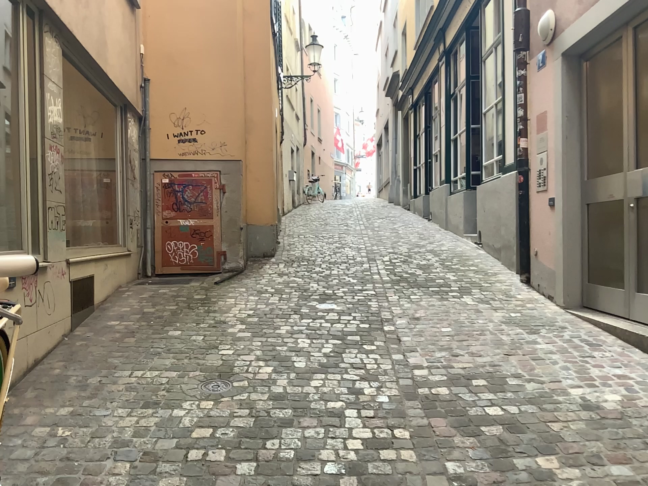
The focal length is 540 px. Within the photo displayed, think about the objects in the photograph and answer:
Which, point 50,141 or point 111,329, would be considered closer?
point 50,141

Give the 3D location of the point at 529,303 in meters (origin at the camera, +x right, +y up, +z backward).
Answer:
(1.94, -0.56, -4.98)

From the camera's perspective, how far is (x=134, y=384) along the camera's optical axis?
3018 mm

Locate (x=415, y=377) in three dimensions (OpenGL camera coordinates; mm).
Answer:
(565, -784, -3166)

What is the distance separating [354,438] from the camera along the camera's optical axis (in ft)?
7.95

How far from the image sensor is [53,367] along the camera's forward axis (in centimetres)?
324

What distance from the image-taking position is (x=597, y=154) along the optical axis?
4488 millimetres

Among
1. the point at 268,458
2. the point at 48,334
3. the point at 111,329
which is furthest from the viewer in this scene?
the point at 111,329

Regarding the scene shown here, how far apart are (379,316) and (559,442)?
2.23 m

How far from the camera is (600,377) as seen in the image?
3.05 m

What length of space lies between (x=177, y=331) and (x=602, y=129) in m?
3.73

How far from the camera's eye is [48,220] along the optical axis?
354 centimetres

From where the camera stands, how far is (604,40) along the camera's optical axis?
4.34m

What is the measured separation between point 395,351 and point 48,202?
2486mm

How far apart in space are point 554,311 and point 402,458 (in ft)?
9.81

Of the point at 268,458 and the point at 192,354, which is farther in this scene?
the point at 192,354

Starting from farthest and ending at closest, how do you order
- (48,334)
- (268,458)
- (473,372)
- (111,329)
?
(111,329)
(48,334)
(473,372)
(268,458)

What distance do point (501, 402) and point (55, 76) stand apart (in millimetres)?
3475

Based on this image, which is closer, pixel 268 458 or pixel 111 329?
pixel 268 458

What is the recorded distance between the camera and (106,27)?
4.81 m

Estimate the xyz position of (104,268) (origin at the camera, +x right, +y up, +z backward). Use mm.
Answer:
(-1917, -224, -4828)

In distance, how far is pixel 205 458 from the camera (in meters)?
2.25

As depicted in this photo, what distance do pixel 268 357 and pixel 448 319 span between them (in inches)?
65.6
